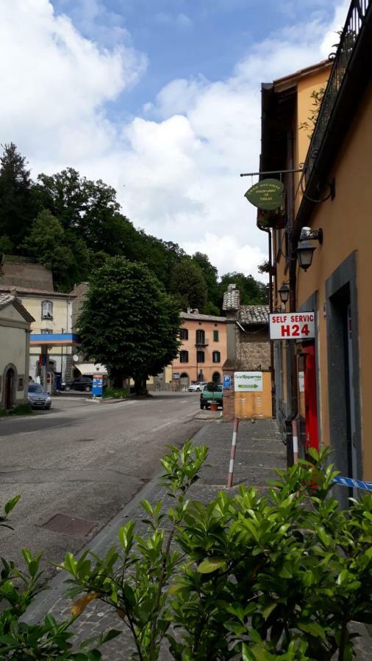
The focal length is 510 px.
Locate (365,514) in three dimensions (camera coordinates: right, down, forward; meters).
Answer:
(0.61, 0.62, 1.71)

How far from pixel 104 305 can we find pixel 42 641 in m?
39.5

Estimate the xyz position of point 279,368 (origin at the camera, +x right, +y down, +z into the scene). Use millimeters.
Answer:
(3022, 1230, 16469)

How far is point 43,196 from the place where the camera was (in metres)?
67.8

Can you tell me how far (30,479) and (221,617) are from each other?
8.34 m

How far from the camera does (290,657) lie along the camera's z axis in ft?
4.42

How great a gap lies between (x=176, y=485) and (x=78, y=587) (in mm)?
809

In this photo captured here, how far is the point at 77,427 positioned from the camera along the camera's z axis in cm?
1844

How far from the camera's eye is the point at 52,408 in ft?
101

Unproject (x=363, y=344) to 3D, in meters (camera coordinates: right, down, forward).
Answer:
(1.56, 0.12, 4.46)

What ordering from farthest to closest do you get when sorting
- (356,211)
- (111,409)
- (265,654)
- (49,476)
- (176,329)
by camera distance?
1. (176,329)
2. (111,409)
3. (49,476)
4. (356,211)
5. (265,654)

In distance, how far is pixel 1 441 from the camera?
14.6 metres

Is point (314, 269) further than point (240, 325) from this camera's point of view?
No

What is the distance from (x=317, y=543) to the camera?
77.0 inches

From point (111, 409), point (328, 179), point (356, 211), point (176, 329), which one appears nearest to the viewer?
point (356, 211)

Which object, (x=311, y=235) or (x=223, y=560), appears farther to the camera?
(x=311, y=235)

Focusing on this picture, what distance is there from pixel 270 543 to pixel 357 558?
0.28 meters

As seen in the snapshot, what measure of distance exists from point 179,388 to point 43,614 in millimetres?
60204

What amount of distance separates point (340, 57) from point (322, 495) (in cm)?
463

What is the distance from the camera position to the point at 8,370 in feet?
86.6

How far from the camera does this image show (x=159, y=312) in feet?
139

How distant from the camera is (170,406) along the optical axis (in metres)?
30.5

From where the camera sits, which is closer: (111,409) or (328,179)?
(328,179)
